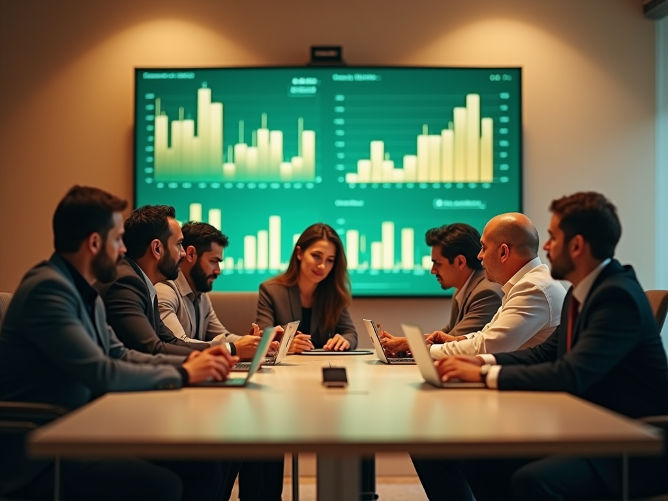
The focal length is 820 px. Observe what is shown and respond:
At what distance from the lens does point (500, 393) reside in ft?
7.47

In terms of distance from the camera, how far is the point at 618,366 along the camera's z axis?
2.35 metres

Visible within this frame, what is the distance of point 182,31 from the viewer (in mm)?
5430

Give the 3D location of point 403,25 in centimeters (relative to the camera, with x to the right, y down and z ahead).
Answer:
(46, -149, 542)

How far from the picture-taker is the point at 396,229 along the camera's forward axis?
210 inches

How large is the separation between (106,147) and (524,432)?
435 centimetres

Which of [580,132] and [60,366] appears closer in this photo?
[60,366]

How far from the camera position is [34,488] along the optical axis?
2.17m

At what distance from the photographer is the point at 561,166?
5414mm

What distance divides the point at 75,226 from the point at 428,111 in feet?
11.0

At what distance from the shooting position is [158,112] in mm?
5340

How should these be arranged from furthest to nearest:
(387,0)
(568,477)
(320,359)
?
(387,0) → (320,359) → (568,477)

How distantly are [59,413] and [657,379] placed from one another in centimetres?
165

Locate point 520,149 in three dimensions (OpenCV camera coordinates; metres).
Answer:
(1.21, -0.65, 5.30)

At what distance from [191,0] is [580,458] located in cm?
425

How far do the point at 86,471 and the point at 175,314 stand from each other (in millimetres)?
1746

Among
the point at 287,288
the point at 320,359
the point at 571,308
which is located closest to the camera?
the point at 571,308

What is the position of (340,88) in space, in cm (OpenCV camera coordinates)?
(4, -106, 532)

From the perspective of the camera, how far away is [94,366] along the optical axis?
218 centimetres

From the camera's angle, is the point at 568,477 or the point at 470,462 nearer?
the point at 568,477

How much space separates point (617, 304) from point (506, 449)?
34.0 inches

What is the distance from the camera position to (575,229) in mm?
2477

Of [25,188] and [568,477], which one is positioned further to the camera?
[25,188]
